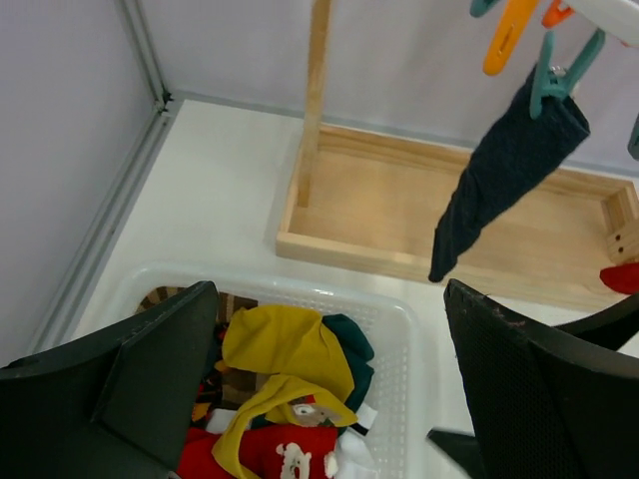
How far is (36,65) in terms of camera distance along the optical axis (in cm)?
46.8

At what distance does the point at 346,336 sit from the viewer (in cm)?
47.3

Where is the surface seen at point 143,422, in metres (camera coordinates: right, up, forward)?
(-0.044, -0.044, 0.093)

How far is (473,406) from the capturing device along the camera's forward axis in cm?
11.8

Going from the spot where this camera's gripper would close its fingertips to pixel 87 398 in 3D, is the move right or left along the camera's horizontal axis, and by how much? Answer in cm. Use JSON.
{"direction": "left", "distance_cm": 4.6}

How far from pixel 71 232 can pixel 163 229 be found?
13.9 centimetres

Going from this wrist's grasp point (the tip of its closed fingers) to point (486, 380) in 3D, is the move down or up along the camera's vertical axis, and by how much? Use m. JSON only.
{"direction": "down", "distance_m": 0.020}

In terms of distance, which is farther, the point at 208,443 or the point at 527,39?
the point at 527,39

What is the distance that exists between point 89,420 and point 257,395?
329mm

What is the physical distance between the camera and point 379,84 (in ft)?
2.252

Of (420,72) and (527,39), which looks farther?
(420,72)

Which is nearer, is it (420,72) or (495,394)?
(495,394)

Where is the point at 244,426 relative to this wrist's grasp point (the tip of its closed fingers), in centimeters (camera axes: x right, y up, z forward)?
(-7.4, -15.0, 20.3)

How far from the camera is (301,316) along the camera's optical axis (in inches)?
18.34

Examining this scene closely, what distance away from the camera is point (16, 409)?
5.7 cm

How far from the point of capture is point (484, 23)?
57.0 cm

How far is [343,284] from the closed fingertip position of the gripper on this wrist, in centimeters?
42.5

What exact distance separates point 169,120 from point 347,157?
341 mm

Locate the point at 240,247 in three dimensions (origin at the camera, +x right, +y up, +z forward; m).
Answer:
(-0.127, -0.012, 0.586)

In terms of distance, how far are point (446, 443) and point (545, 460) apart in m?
0.180

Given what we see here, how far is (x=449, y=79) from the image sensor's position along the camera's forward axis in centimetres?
65.7

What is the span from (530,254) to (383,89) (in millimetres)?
376

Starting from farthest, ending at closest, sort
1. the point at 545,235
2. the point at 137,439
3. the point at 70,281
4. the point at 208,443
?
the point at 545,235
the point at 70,281
the point at 208,443
the point at 137,439

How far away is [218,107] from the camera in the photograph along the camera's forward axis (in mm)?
729

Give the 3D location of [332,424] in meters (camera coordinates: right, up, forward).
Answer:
(0.009, -0.198, 0.416)

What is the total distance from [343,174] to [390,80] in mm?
184

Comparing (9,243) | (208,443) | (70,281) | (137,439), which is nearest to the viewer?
(137,439)
